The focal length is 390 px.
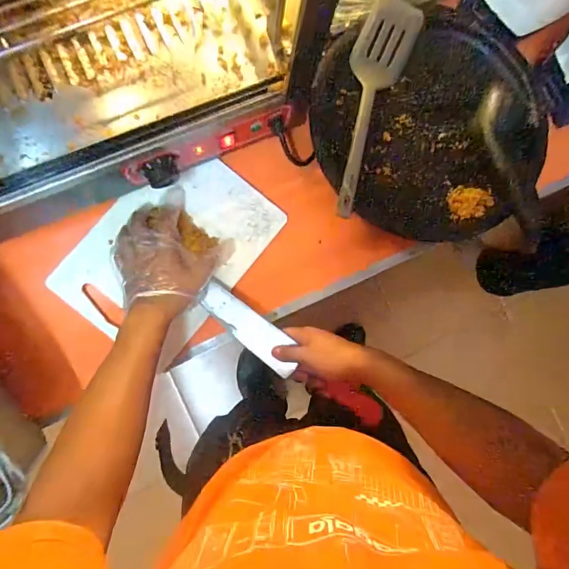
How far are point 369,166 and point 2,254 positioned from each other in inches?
21.35

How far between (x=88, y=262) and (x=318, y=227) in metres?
0.344

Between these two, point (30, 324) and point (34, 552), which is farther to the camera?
point (30, 324)

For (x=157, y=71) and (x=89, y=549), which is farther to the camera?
(x=157, y=71)

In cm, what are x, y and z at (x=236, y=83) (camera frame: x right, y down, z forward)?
(-5.9, -24.7, 48.3)

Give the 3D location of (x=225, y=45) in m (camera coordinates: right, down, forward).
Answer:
(-0.072, -0.293, 0.483)

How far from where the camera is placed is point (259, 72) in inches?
19.22

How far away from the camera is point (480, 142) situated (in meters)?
0.569

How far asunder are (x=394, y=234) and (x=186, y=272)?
31.1cm

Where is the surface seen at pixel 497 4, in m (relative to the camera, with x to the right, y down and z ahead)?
(0.382, -0.501, 0.705)

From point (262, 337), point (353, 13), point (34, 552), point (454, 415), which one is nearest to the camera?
point (34, 552)

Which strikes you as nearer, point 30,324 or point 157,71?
point 157,71

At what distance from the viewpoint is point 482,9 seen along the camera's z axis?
1.982ft

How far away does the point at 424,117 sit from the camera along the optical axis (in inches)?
23.32

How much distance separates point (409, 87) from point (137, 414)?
592mm

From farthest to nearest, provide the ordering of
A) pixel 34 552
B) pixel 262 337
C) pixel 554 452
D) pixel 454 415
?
pixel 262 337 > pixel 454 415 > pixel 554 452 > pixel 34 552

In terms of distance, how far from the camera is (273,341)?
55.4cm

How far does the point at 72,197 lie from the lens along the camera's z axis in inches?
23.00

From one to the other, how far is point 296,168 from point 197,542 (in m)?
0.478

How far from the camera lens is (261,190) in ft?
1.988

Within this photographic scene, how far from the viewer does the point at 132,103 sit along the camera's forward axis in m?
0.467

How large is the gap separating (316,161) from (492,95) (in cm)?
26.8

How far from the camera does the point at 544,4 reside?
2.145ft
